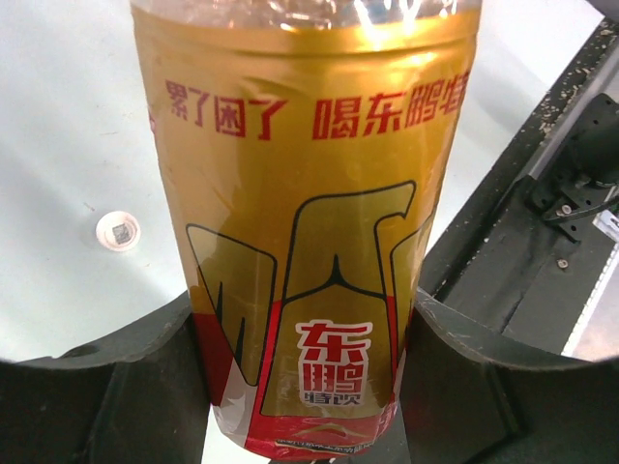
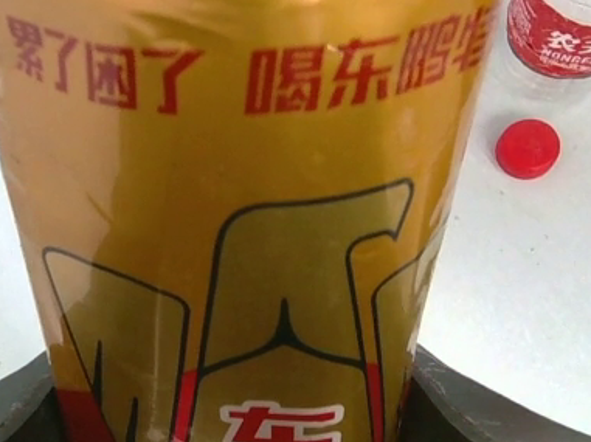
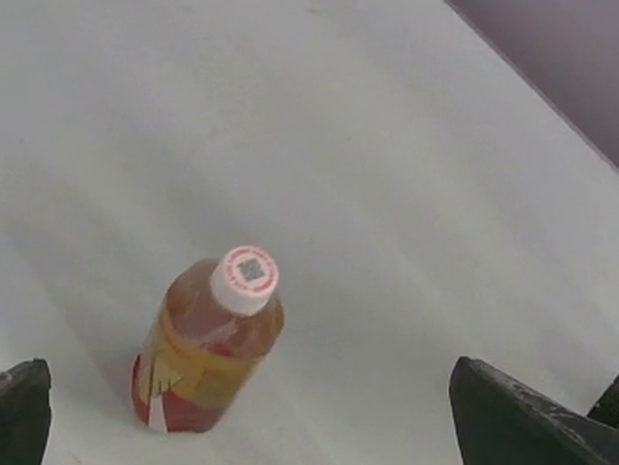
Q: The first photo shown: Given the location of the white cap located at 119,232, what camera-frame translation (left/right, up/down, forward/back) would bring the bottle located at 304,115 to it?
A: left: 15.3cm, down: 1.7cm, forward: 24.1cm
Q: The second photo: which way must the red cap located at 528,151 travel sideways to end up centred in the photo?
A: left
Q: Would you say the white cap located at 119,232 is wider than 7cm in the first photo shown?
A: no
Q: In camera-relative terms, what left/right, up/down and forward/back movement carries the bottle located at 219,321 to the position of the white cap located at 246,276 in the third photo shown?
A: right: 1.4cm, up: 2.3cm, back: 1.8cm
